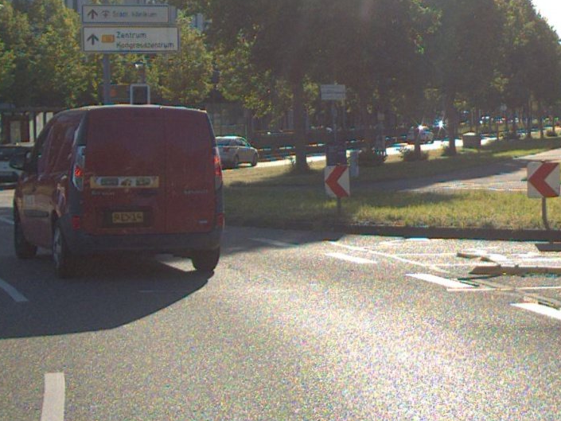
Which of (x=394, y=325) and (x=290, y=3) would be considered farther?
(x=290, y=3)

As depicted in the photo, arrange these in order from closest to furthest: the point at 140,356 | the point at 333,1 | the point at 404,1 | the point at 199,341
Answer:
1. the point at 140,356
2. the point at 199,341
3. the point at 333,1
4. the point at 404,1

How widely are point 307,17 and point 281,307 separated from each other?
30681mm

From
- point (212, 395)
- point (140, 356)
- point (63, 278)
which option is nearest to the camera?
point (212, 395)

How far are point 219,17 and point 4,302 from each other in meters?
33.3

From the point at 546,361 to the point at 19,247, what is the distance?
11719 millimetres

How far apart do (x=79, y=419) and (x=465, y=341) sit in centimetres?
323

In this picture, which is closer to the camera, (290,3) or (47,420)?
(47,420)

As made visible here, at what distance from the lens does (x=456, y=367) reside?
8372mm

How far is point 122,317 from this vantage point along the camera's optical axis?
36.5ft

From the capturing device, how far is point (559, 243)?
17.5 meters

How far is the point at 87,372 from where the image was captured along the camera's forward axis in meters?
8.54

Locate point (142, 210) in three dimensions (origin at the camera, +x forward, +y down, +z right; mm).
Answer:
(13316, -4, -1378)

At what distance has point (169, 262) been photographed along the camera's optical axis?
13.5m

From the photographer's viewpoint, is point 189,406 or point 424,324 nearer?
point 189,406

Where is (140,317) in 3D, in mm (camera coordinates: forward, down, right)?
(11096, 850, -1156)

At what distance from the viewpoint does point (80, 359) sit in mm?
9074

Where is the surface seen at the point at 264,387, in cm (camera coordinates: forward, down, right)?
(786, 101, -9)

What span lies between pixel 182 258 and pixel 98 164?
5.26 ft

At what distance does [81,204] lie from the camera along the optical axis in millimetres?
13345

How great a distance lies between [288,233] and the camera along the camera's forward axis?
67.4ft

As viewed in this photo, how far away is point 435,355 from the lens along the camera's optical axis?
8802 mm

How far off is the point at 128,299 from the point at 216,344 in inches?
122
